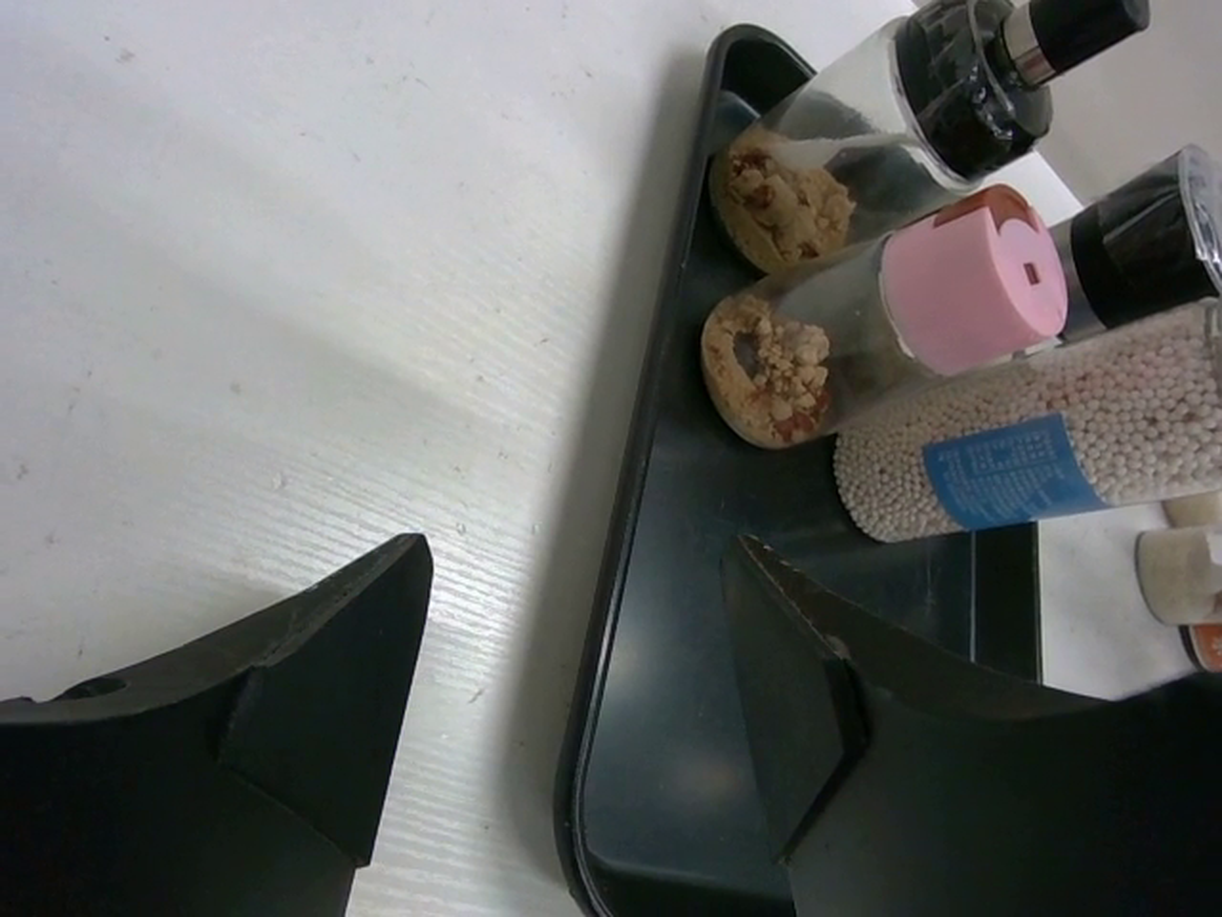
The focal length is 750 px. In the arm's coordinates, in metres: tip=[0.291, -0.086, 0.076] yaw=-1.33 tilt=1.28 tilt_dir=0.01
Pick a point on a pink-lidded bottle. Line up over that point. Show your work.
Pink-lidded bottle: at (837, 335)
Where the gripper would land: (435, 592)
Error right in the picture ~ 0.102 m
Error up in the picture ~ 0.082 m
Picture right, in the arm's axes = (cos(yaw), sin(yaw)) = (cos(-1.33), sin(-1.33)) = (0.238, -0.971)
Picture up, in the arm's axes = (-sin(yaw), cos(yaw)) = (0.971, 0.238)
Move = error right * picture right + error up * picture up = 0.102 * (0.238, -0.971) + 0.082 * (0.971, 0.238) = (0.104, -0.080) m
Target = tip + move = (0.291, -0.086) + (0.104, -0.080) = (0.395, -0.166) m
Length of the move = sqrt(0.104**2 + (-0.080)**2) = 0.131 m
Lined up to begin with (within 0.02 m)? 0.131 >= 0.02, so no
